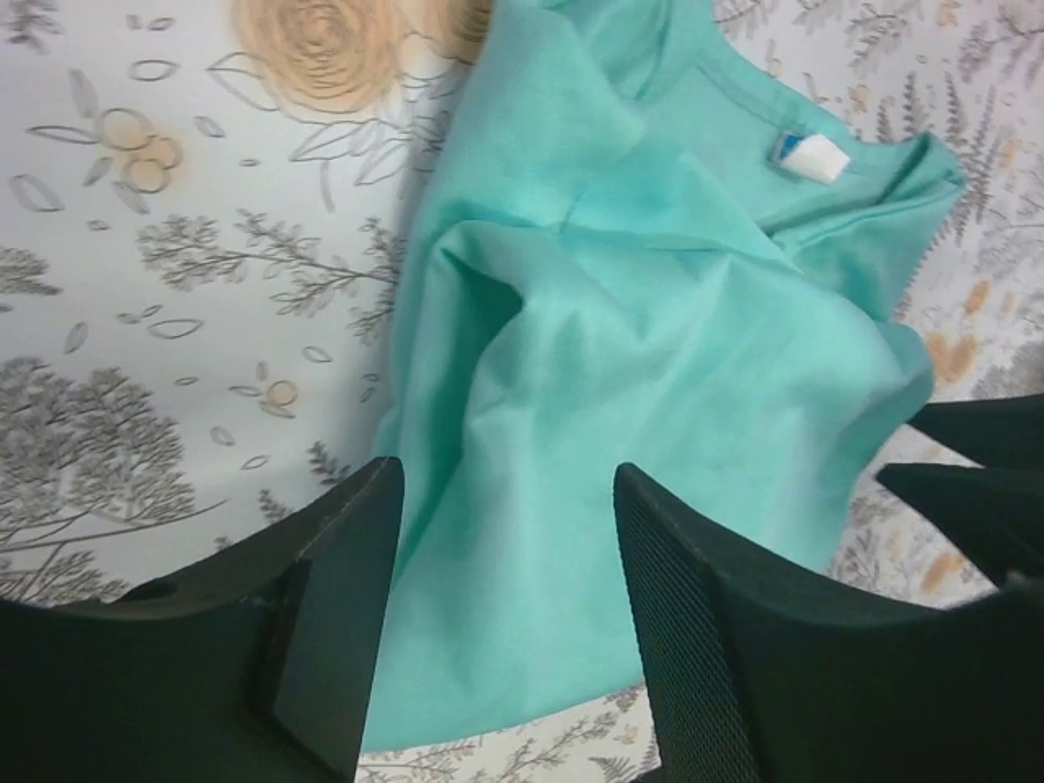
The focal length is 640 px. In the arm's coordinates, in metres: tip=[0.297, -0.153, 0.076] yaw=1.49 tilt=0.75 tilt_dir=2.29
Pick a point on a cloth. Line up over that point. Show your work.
Cloth: at (632, 292)
Where the gripper would land: (437, 425)
Error right in the image ≈ 0.059 m
Error up in the image ≈ 0.032 m
Image right, in the arm's axes = (cos(yaw), sin(yaw)) = (cos(1.49), sin(1.49)) = (0.081, 0.997)
Image up, in the arm's axes = (-sin(yaw), cos(yaw)) = (-0.997, 0.081)
Move = error right × image right + error up × image up = 0.059 × (0.081, 0.997) + 0.032 × (-0.997, 0.081) = (-0.027, 0.061) m
Goal = tip + move = (0.297, -0.153) + (-0.027, 0.061) = (0.270, -0.092) m
Distance to move = √((-0.027)² + 0.061²) = 0.067 m
Lined up to begin with (within 0.02 m)? 0.067 ≥ 0.02, so no
